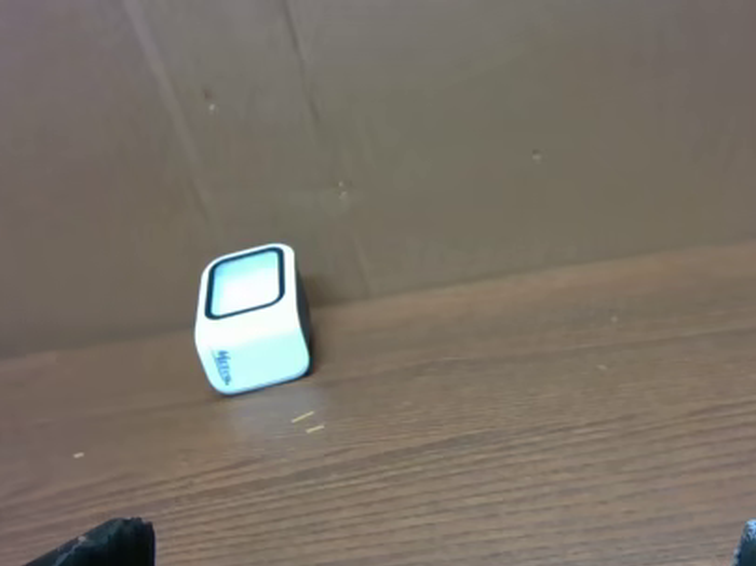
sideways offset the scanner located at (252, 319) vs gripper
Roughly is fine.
Left: 16 cm.
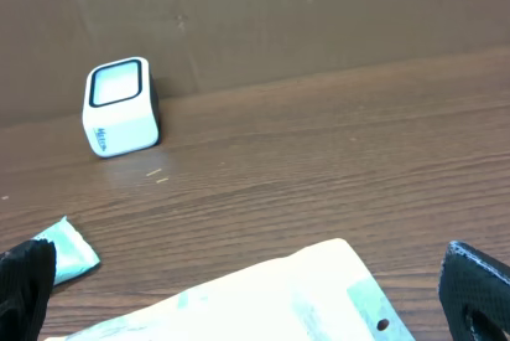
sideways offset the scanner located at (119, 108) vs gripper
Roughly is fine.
Left: 16 cm.
